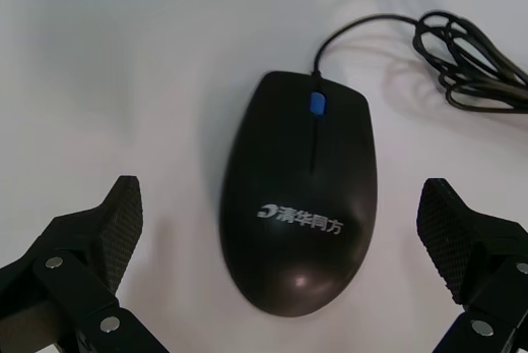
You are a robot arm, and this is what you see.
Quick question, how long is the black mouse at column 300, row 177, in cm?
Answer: 10.7cm.
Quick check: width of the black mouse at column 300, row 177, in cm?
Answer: 6.3cm.
